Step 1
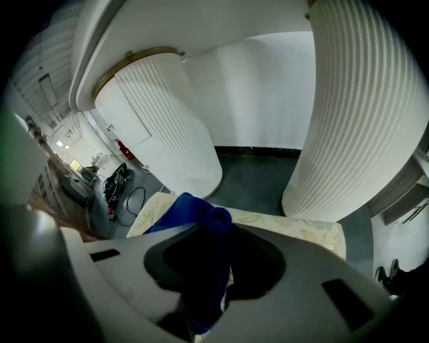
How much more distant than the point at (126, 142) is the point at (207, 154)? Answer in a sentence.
The extra depth of the point at (207, 154) over the point at (126, 142) is 0.181 metres.
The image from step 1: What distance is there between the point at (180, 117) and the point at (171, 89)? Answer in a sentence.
A straight line from the point at (180, 117) to the point at (171, 89) would be 0.096 metres long.
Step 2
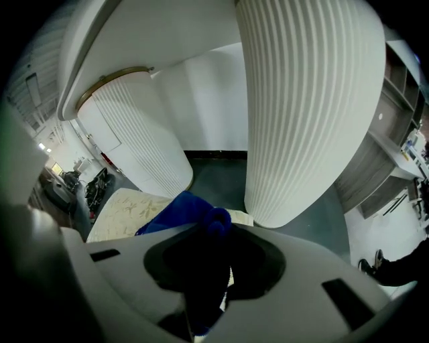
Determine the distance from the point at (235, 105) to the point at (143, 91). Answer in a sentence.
Measured in 3D, the distance from the point at (235, 105) to the point at (143, 91) is 0.460 metres.
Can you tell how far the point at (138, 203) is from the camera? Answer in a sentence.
The z-distance from the camera to the point at (138, 203) is 0.155 metres.
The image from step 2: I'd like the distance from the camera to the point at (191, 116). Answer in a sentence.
Relative to the camera, the point at (191, 116) sits at a depth of 0.618 metres.
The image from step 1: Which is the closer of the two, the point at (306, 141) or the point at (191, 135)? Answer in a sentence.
When the point at (306, 141) and the point at (191, 135) are compared by distance to the camera, the closer is the point at (306, 141).
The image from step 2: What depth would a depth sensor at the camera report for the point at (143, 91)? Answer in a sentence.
From where the picture was taken, the point at (143, 91) is about 0.280 metres away.
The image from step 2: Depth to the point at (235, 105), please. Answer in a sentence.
From where the picture was taken, the point at (235, 105) is about 0.508 metres away.
